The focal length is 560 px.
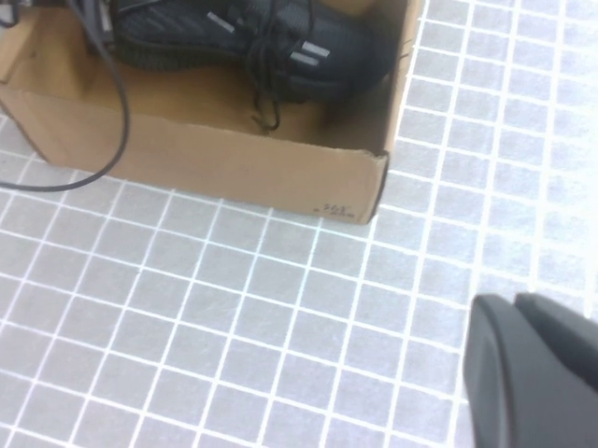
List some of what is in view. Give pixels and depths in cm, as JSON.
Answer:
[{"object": "box", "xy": [234, 160], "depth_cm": 45.4}]

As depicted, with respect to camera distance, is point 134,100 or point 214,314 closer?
point 214,314

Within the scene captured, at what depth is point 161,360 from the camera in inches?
18.77

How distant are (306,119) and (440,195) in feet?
0.50

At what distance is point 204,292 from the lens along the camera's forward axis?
19.71 inches

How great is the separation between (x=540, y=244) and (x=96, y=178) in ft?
1.38

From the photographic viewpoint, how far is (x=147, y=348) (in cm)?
48.1

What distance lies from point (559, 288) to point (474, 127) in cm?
17.8

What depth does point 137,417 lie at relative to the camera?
458 millimetres

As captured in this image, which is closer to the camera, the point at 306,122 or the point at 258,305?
the point at 258,305

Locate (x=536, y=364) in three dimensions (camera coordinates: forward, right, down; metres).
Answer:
(0.088, 0.038, 0.021)

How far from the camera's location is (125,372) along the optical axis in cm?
47.3

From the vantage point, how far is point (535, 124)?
1.862ft

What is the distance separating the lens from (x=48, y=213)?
0.54 metres

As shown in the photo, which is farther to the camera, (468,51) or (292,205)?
(468,51)

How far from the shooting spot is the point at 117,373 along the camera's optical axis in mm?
473

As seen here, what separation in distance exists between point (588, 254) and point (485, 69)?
0.22 metres

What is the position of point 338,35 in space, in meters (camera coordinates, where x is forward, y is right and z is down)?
(0.493, 0.041, -0.170)
